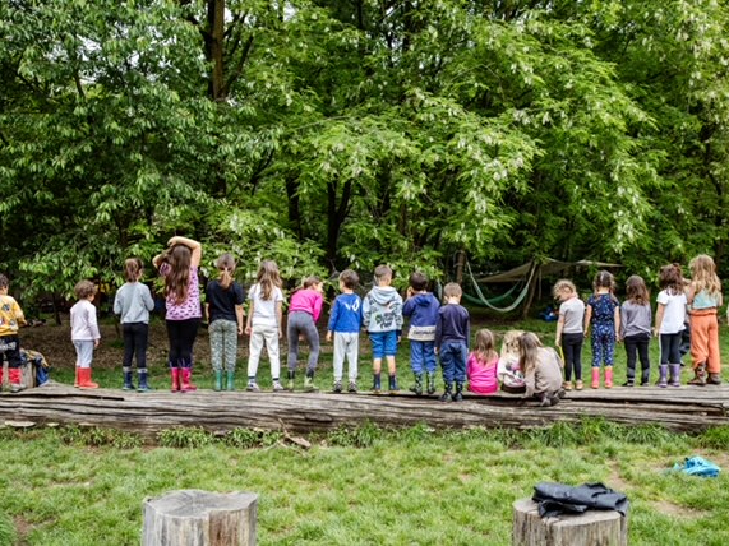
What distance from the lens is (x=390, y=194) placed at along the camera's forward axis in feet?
51.5

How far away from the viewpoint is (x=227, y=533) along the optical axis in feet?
10.8

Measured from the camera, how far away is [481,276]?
81.5 ft

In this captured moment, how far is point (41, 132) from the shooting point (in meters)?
12.3

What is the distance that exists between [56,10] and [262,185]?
19.4 ft

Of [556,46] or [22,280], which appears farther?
[556,46]

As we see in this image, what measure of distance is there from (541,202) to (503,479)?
41.6 feet

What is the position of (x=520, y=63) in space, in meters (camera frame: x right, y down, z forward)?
(3.07, -4.14, 13.93)

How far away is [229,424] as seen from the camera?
7.92 meters

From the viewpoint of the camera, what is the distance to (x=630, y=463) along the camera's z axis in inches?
273

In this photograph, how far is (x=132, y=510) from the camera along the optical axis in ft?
19.1

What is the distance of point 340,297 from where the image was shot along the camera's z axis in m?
8.90

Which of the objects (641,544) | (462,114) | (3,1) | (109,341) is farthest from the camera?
(109,341)

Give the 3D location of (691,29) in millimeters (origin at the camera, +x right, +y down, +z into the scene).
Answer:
(7214, -5368, 15616)

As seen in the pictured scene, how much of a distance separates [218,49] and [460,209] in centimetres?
670

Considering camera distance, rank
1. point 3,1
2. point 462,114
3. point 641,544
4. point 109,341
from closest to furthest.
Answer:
point 641,544 < point 3,1 < point 462,114 < point 109,341

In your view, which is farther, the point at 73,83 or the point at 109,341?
the point at 109,341

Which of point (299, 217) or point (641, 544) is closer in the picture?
point (641, 544)

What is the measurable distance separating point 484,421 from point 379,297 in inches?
77.0

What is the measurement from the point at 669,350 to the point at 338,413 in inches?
180

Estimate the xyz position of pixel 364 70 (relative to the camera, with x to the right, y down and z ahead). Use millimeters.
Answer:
(0, -4841, 16875)

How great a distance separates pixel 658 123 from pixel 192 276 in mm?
13723

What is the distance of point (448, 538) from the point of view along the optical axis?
17.1 feet
